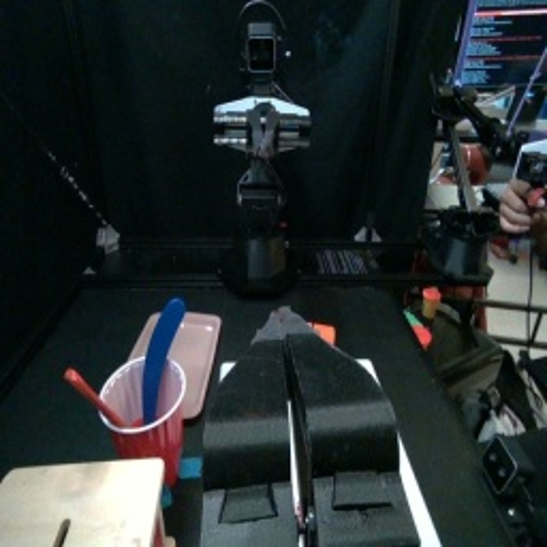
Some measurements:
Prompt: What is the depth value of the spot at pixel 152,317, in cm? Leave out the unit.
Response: 60.5

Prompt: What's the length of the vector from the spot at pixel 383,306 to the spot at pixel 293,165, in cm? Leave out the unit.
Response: 37.7

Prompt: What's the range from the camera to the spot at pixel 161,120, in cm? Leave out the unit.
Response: 83.6

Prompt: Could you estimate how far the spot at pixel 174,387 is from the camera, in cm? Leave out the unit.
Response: 40.7

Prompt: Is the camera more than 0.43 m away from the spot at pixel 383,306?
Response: yep

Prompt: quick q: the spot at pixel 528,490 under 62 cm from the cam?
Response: yep

